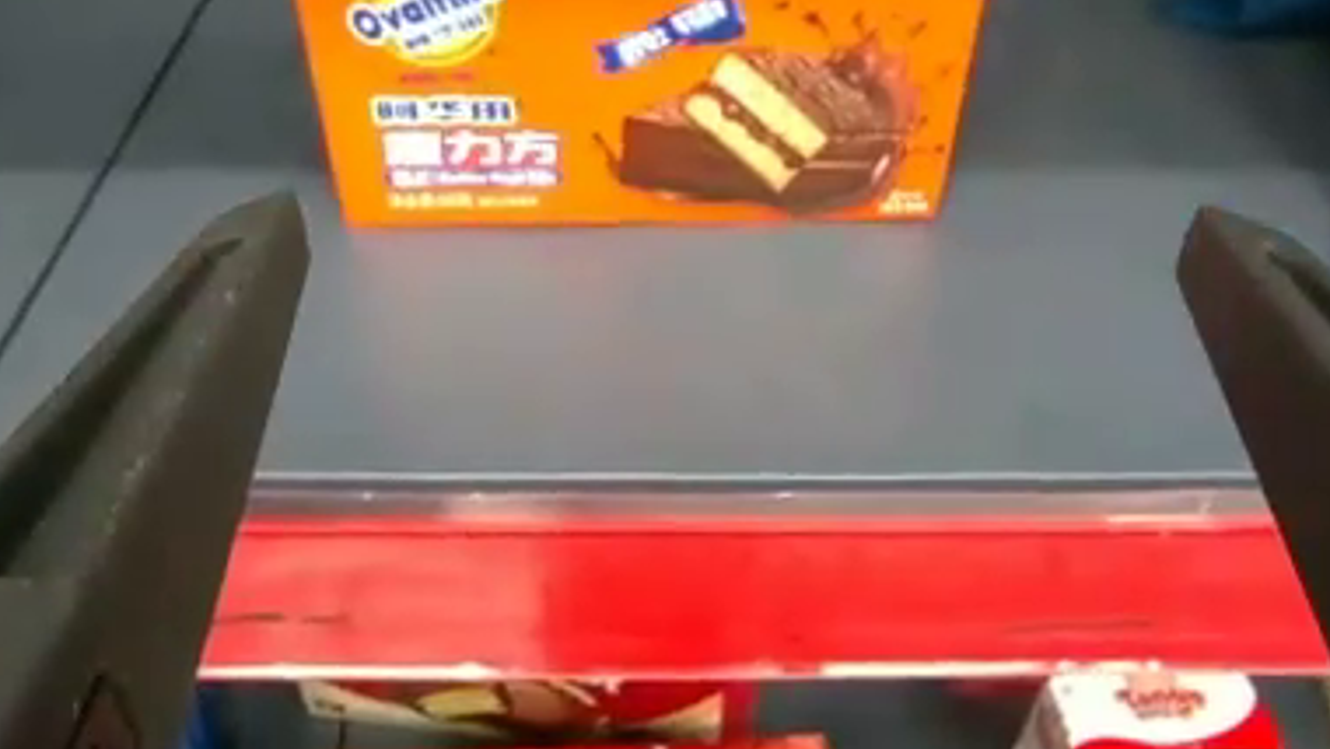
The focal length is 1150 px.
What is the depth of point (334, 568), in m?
0.269
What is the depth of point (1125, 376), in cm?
30.4
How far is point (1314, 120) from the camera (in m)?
0.413
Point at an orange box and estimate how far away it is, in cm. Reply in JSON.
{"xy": [642, 29], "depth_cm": 30.4}
